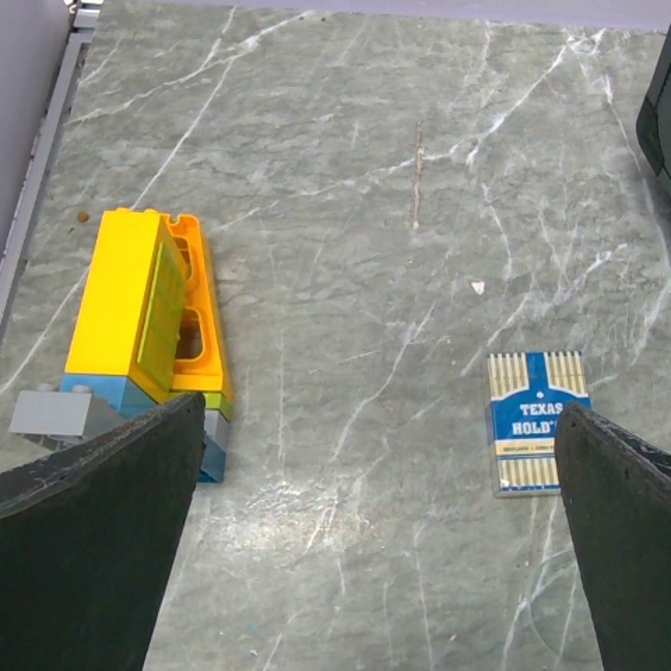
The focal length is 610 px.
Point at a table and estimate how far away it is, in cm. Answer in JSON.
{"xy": [371, 210], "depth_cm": 45.8}
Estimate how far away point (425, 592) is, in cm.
36.0
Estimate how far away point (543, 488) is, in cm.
37.0
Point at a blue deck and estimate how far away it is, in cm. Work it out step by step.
Location: (537, 420)
Endpoints: (538, 351), (541, 493)
Apparent span = sqrt((541 - 538)**2 + (493 - 351)**2) = 142 px
Physical span ~ 9.2 cm
Distance from the camera = focal length * physical span / apparent span = 610 * 9.2 / 142 = 39.5 cm
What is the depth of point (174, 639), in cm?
34.4
